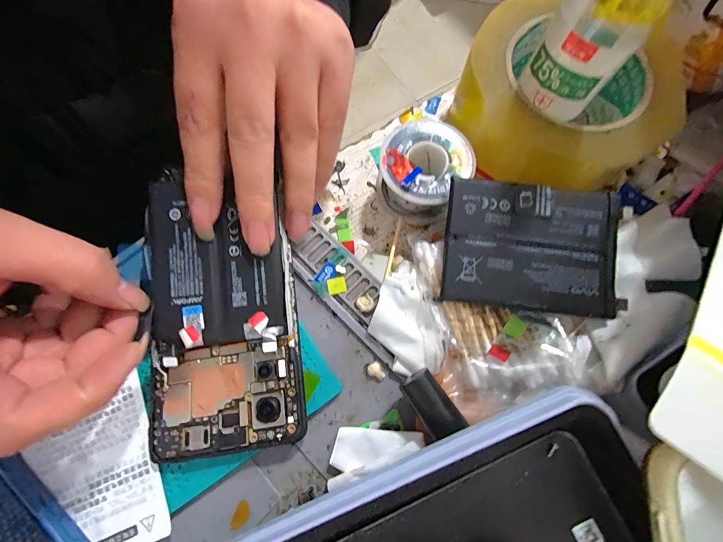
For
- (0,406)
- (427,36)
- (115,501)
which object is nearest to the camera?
(0,406)

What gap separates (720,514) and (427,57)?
148.7 centimetres

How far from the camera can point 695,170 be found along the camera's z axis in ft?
0.672

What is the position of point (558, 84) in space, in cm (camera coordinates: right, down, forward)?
(9.7, -9.2, 15.9)

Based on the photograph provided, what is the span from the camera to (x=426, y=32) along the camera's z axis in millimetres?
1226

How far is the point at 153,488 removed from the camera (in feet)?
0.502

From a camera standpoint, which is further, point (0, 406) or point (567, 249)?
point (567, 249)

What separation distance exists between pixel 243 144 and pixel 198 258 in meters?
0.063

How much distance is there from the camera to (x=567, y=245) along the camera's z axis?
0.537 feet

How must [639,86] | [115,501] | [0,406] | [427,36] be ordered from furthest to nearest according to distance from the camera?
[427,36] → [639,86] → [115,501] → [0,406]

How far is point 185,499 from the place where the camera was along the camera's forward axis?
6.03 inches

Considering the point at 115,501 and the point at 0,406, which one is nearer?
the point at 0,406

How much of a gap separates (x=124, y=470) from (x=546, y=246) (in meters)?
0.234

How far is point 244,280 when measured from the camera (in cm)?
16.8

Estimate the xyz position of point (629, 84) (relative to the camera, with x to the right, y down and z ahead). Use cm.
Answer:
(16.0, -11.1, 19.2)

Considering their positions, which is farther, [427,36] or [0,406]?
[427,36]

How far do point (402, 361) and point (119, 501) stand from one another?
0.149 meters

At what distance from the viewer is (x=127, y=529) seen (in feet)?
0.488

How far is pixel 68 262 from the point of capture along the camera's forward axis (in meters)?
0.136

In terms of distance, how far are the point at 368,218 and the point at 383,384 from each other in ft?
0.329

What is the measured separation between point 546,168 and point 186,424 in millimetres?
225

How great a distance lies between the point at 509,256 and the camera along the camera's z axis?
0.163 metres

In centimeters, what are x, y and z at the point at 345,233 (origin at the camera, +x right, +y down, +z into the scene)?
(-1.0, -2.3, 20.1)
